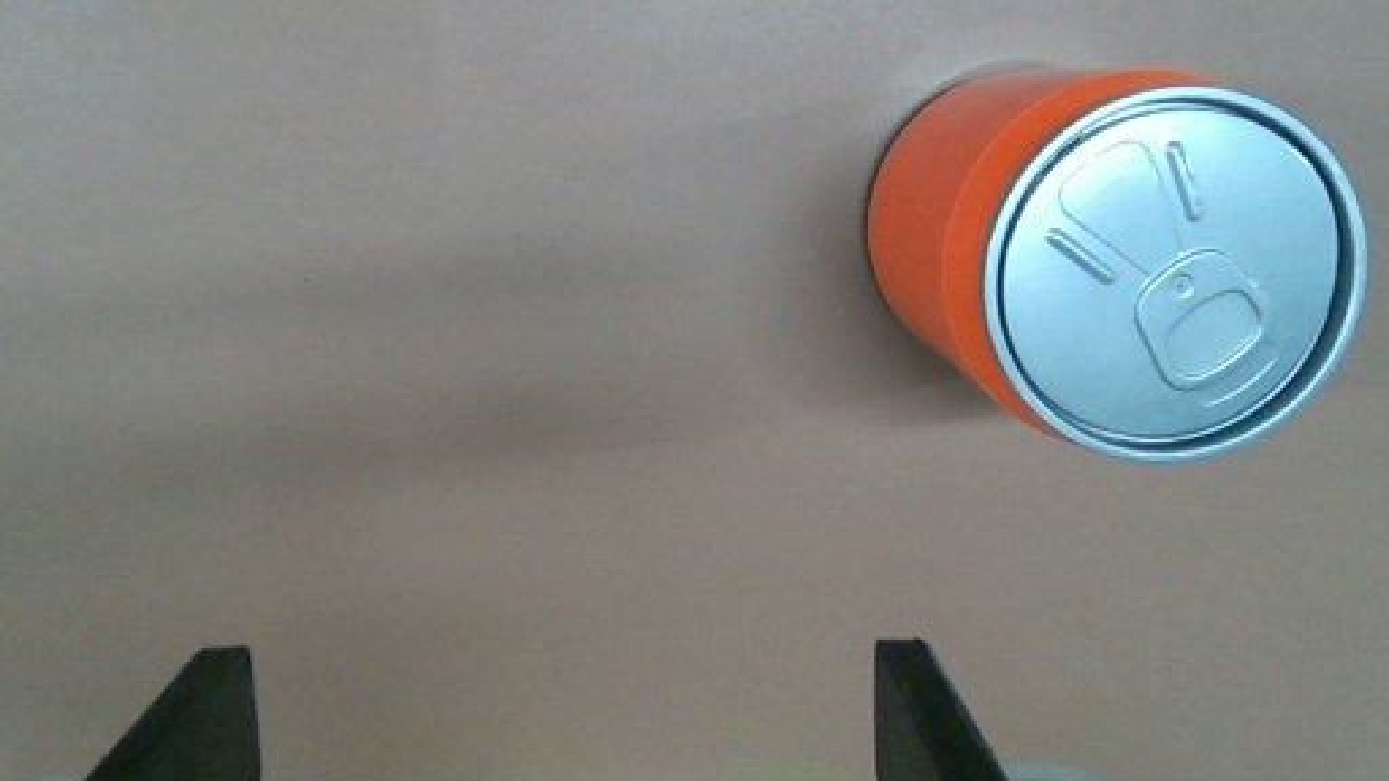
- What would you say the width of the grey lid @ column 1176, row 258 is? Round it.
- 16 cm
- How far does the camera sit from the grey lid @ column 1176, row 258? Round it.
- 45 cm
